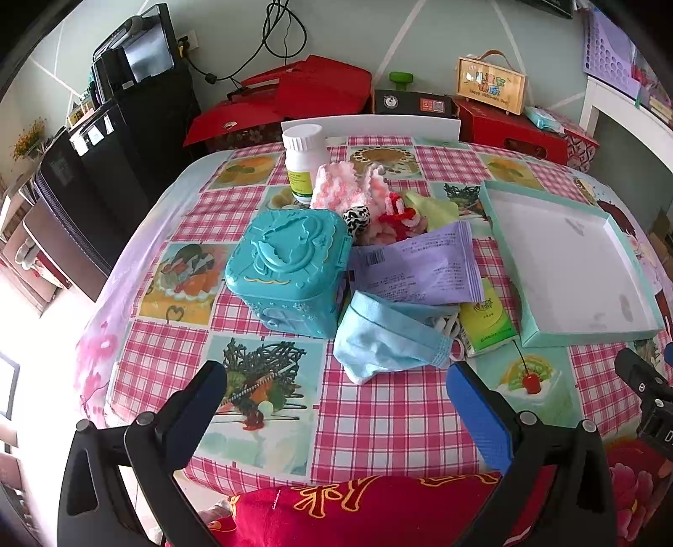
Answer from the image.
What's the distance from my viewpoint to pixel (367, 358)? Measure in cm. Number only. 16.7
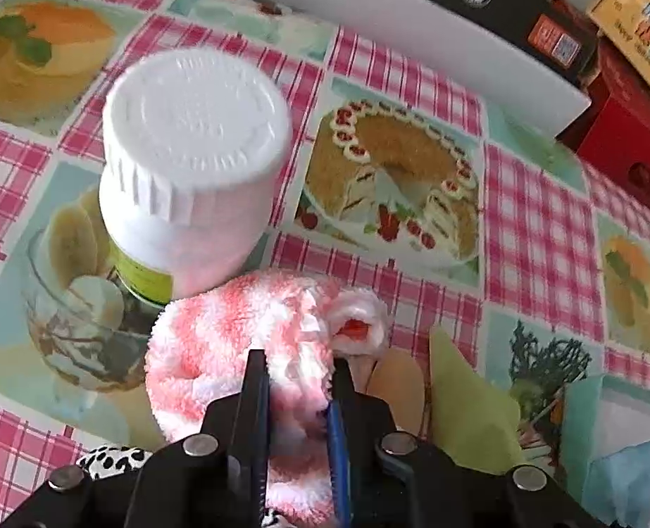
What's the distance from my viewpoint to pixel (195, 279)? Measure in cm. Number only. 13.7
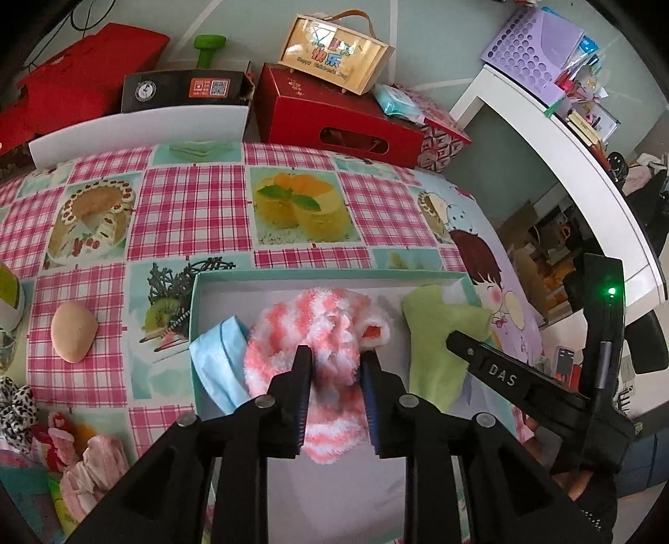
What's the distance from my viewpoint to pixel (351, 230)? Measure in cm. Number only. 28.6
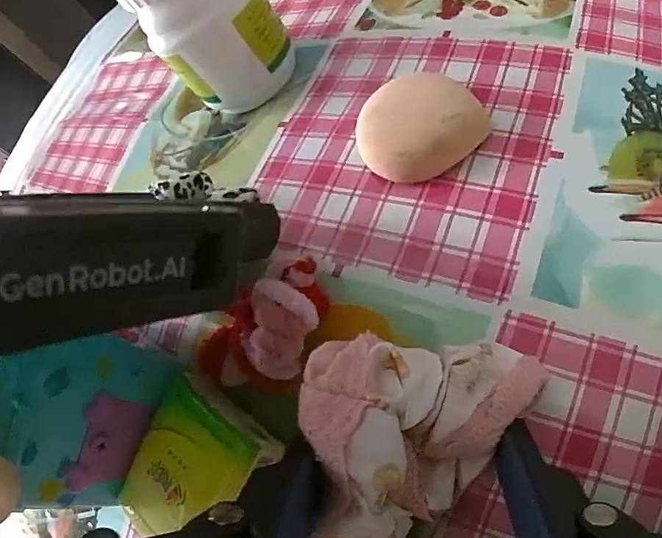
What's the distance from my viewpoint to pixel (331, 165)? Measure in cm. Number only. 18.7
